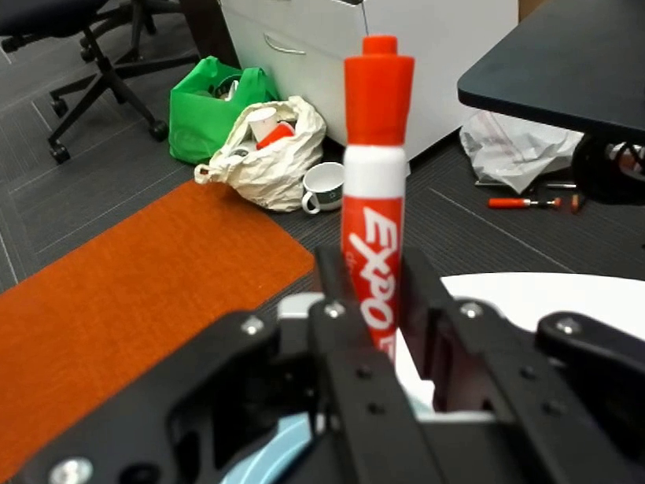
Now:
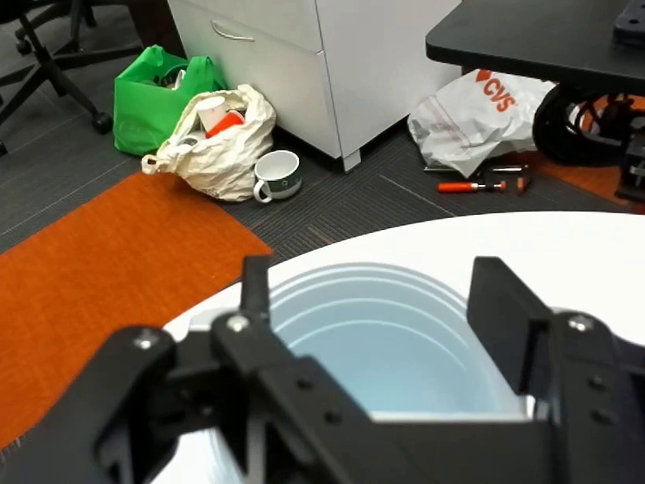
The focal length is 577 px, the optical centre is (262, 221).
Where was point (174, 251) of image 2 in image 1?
[223, 259]
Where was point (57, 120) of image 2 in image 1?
[117, 126]
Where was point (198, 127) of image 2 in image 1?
[249, 138]
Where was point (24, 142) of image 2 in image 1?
[86, 147]
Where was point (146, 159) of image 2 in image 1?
[199, 168]
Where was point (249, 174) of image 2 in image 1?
[298, 185]
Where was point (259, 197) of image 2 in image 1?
[307, 208]
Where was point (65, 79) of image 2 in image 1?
[125, 88]
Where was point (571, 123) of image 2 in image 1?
[611, 161]
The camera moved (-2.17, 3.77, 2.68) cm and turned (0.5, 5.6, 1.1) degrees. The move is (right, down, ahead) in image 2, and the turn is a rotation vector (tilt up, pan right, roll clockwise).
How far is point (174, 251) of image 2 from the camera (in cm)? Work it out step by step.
In image 1: (223, 259)
Lens distortion: small
With the camera's turn undone = (223, 259) rotated by (-0.5, -5.6, -1.1) degrees = (167, 266)
Parallax in y = 266 - 251 = 15 px
Pixels from centre = 266 - 221 = 45 px
Depth = (focal length × move down - pixels from centre × move ahead) / parallax = (577 × 3.77 - 45 × 2.68) / 15 = (2175.29 - 120.6) / 15 = 2054.69 / 15 = 137.0 cm
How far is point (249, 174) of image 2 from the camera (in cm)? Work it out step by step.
In image 1: (298, 185)
Lens distortion: small
With the camera's turn undone = (298, 185) rotated by (-0.5, -5.6, -1.1) degrees = (241, 190)
Parallax in y = 190 - 174 = 16 px
Pixels from centre = 190 - 221 = -31 px
Depth = (focal length × move down - pixels from centre × move ahead) / parallax = (577 × 3.77 - (-31) × 2.68) / 16 = (2175.29 - (-83.08)) / 16 = 2258.37 / 16 = 141.1 cm
